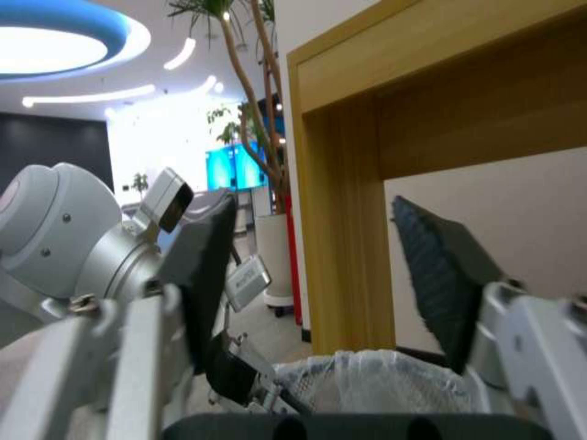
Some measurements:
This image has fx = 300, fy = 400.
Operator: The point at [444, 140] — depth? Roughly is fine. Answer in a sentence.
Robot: In camera coordinates, the point at [444, 140] has a depth of 747 mm.
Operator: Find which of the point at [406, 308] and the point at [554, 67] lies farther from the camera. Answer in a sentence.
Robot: Of the point at [406, 308] and the point at [554, 67], the one sitting further away is the point at [406, 308].
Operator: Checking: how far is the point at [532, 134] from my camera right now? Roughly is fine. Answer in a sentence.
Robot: Looking through the camera, the point at [532, 134] is about 637 mm away.
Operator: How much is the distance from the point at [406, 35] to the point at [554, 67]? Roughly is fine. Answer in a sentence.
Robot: Measured point to point, the point at [406, 35] and the point at [554, 67] are 393 mm apart.
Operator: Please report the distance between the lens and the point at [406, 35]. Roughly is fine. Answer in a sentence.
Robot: The range from the camera to the point at [406, 35] is 452 mm.
